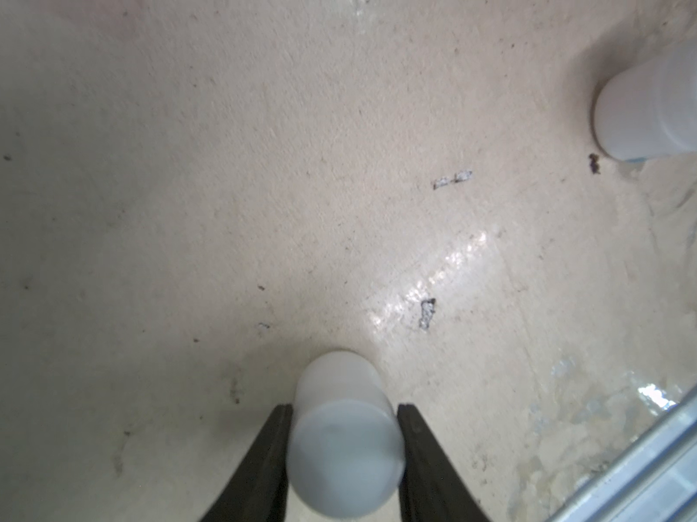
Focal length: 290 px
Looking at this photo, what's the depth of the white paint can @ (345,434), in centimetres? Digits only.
7.6
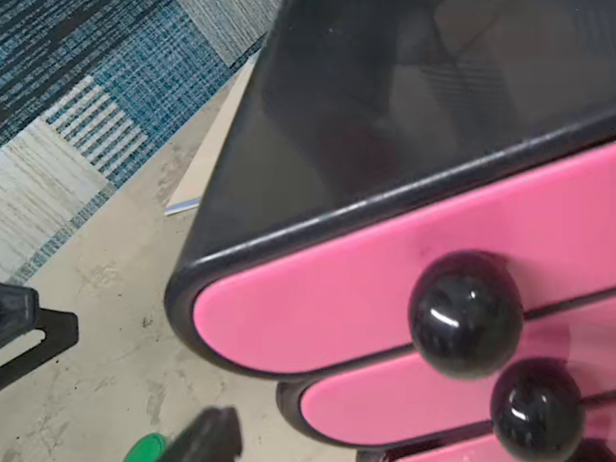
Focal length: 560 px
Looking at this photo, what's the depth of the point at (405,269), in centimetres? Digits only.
15.5
